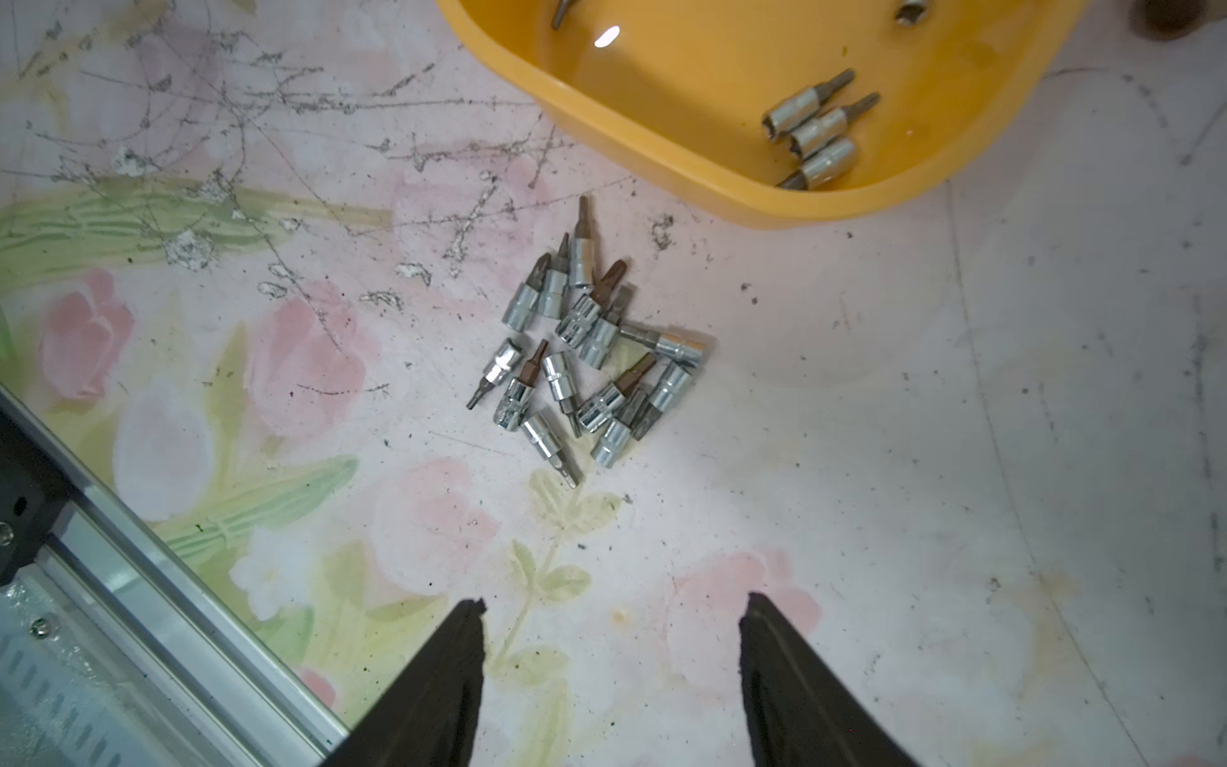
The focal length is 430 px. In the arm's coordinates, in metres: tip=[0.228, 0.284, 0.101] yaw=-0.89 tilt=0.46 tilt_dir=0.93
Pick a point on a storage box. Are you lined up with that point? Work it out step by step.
Storage box: at (730, 193)
Going straight down, the gripper lands at: (636, 498)
Error right in the picture ≈ 0.027 m
Error up in the picture ≈ 0.092 m
Picture right, in the arm's axes = (cos(yaw), sin(yaw)) = (cos(-0.89), sin(-0.89)) = (0.629, -0.777)
Picture up, in the arm's axes = (-sin(yaw), cos(yaw)) = (0.777, 0.629)
Move = error right × picture right + error up × picture up = 0.027 × (0.629, -0.777) + 0.092 × (0.777, 0.629) = (0.088, 0.037) m
Target = tip + move = (0.228, 0.284) + (0.088, 0.037) = (0.316, 0.321) m
Length of the move = √(0.088² + 0.037²) = 0.095 m
Lined up (within 0.02 m)? 0.095 ≥ 0.02, so no
